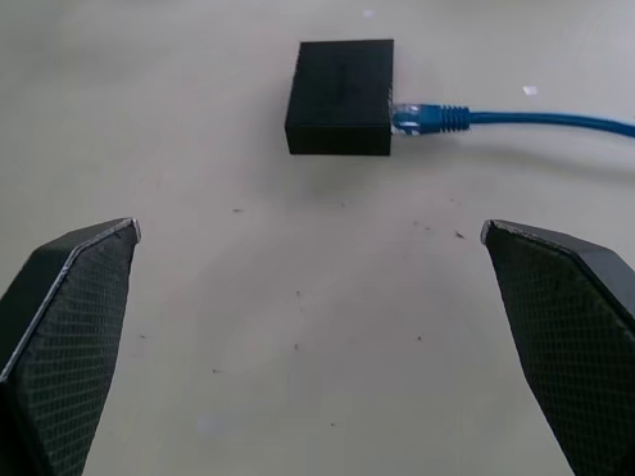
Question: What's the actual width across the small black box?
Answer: ~4.1 cm

